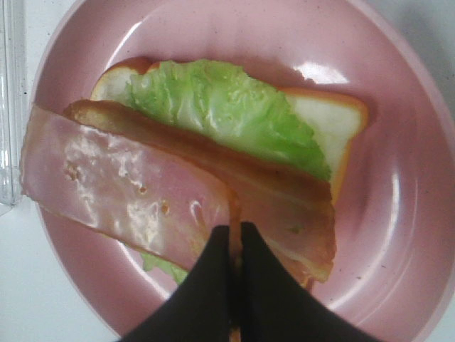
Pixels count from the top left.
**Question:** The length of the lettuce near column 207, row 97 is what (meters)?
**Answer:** 0.079 meters.

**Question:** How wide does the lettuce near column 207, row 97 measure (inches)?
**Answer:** 1.2 inches.

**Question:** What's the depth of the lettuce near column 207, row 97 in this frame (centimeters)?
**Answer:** 14.7 centimeters.

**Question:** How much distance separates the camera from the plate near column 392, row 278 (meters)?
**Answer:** 0.154 meters.

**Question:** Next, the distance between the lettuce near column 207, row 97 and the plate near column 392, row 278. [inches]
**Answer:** 4.3 inches.

